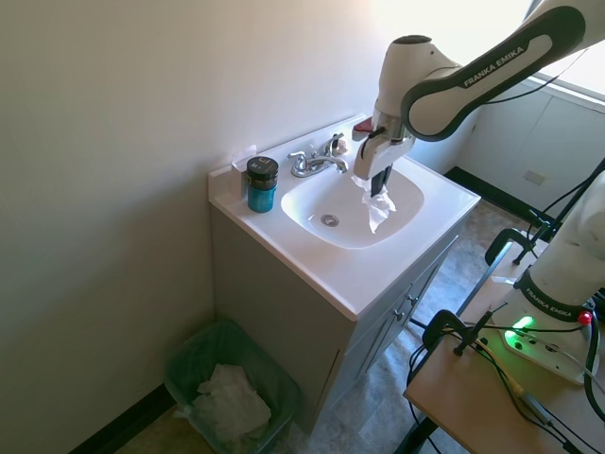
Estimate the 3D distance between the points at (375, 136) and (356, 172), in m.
0.079
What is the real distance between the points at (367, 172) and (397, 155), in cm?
11.9
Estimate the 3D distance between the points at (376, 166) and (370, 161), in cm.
4.0
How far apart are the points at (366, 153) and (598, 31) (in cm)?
37.1
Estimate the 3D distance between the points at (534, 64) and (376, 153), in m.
0.290
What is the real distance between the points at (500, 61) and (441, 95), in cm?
8.5
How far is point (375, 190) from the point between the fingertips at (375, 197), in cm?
2.8
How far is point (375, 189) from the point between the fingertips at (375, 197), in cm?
3.1
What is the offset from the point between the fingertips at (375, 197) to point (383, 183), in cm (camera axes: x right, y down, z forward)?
1.0, -2.9, -3.6
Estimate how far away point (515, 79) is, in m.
0.523
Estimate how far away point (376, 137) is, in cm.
72.5
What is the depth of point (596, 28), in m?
0.481
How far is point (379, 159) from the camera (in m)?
0.752
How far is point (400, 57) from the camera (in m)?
0.645
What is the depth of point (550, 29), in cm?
48.1
